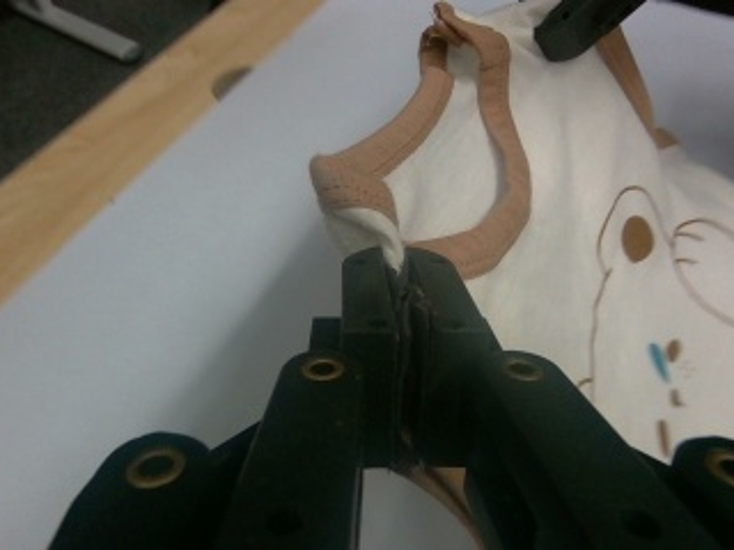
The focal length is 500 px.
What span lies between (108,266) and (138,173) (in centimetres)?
9.7

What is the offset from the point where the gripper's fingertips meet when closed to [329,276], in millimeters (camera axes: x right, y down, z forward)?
(-26, -7, 162)

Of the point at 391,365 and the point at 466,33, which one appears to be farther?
the point at 466,33

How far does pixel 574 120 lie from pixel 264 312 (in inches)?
6.70

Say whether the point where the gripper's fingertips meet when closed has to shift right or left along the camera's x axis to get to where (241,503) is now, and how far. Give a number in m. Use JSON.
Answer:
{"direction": "left", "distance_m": 0.018}

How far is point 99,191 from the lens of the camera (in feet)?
1.09

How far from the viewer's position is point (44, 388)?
236mm

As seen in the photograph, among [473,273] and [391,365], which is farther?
[473,273]

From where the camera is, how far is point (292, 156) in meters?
0.32

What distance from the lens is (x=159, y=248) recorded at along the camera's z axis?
282mm

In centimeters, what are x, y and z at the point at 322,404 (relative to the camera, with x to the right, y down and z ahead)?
(-0.6, 1.7, 6.6)

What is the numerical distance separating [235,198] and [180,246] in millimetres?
46

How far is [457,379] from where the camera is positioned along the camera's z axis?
8.0 cm

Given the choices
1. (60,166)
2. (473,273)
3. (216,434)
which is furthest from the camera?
(60,166)

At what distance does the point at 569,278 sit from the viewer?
0.18 metres

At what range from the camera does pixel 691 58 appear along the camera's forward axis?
396 mm

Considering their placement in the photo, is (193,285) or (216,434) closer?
(216,434)

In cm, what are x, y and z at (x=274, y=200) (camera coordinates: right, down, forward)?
(-5.7, -4.6, 30.3)

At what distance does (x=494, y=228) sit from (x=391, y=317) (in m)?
0.08

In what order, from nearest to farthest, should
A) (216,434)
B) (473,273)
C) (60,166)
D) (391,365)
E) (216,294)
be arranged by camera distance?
(391,365) < (473,273) < (216,434) < (216,294) < (60,166)

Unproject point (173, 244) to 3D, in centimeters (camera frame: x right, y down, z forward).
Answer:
(-11.3, -1.8, 28.5)

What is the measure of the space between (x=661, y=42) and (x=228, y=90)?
0.35 m

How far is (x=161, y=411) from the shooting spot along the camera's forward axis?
23.2cm

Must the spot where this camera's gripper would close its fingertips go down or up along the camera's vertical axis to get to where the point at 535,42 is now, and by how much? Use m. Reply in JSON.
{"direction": "up", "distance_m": 0.095}

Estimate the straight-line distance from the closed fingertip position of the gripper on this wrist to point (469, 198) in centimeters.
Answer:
6.4

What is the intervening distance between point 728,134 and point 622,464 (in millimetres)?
384

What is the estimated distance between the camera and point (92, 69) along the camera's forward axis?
52.84 inches
